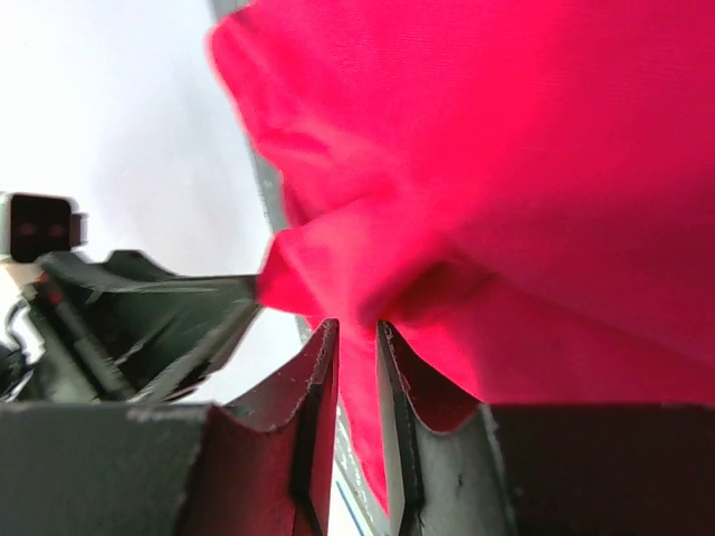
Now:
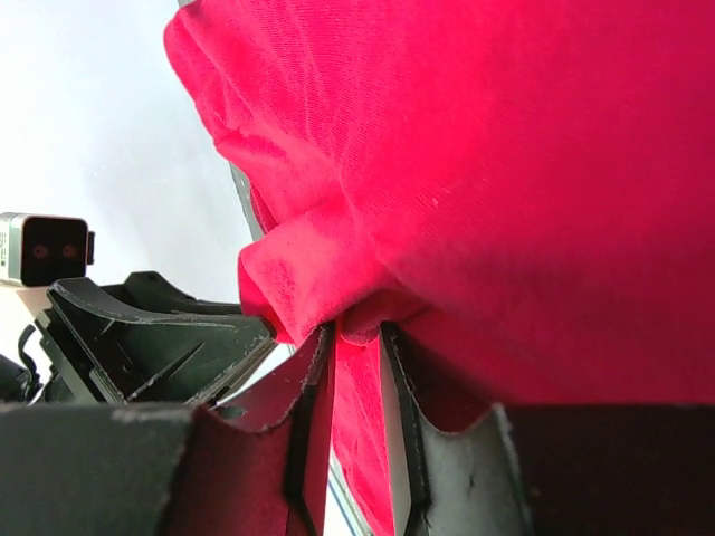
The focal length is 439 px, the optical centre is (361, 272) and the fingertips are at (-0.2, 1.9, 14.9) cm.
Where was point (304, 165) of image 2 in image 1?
[349, 158]
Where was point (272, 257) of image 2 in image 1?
[312, 244]
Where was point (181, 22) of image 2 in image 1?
[227, 30]
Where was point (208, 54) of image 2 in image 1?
[255, 58]
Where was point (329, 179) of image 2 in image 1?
[377, 168]
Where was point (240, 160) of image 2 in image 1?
[278, 157]
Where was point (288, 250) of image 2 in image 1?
[330, 238]
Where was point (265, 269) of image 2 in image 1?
[304, 256]
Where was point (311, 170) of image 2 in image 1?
[357, 162]
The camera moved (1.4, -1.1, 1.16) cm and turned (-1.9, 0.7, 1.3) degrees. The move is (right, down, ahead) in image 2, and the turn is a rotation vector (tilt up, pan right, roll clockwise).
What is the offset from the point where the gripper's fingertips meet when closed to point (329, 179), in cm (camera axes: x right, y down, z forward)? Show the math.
Same point in image 1: (377, 168)
Lens distortion: small
With the camera's turn undone = (377, 168) rotated by (1.9, -0.7, -1.3) degrees = (369, 152)
Parallax in x = 369 - 329 = 40 px
Pixels from centre = 369 - 361 = 8 px
Depth = (focal length × move right - pixels from centre × move ahead) / parallax = (439 × 1.4 - 8 × 1.16) / 40 = (614.6 - 9.28) / 40 = 605.32 / 40 = 15.1 cm
Right of the camera = (x - centre x) × depth / focal length = (329 - 361) × 15.1 / 439 = -1.1 cm
Down from the camera = (y - centre y) × depth / focal length = (179 - 272) × 15.1 / 439 = -3.2 cm
Offset = (right, down, depth) - fingertips = (-1.1, -3.2, 15.1) - (-0.2, 1.9, 14.9) = (-0.9, -5.1, 0.2) cm
Between the fingers? no
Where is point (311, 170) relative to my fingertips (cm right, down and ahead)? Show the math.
Same point in image 1: (357, 162)
Lens distortion: small
With the camera's turn undone = (357, 162) rotated by (1.9, -0.7, -1.3) degrees = (349, 147)
Parallax in x = 349 - 311 = 38 px
Pixels from centre = 349 - 361 = -12 px
Depth = (focal length × move right - pixels from centre × move ahead) / parallax = (439 × 1.4 - (-12) × 1.16) / 38 = (614.6 - (-13.92)) / 38 = 628.52 / 38 = 16.5 cm
Right of the camera = (x - centre x) × depth / focal length = (311 - 361) × 16.5 / 439 = -1.9 cm
Down from the camera = (y - centre y) × depth / focal length = (170 - 272) × 16.5 / 439 = -3.8 cm
Offset = (right, down, depth) - fingertips = (-1.9, -3.8, 16.5) - (-0.2, 1.9, 14.9) = (-1.7, -5.7, 1.6) cm
Between the fingers? no
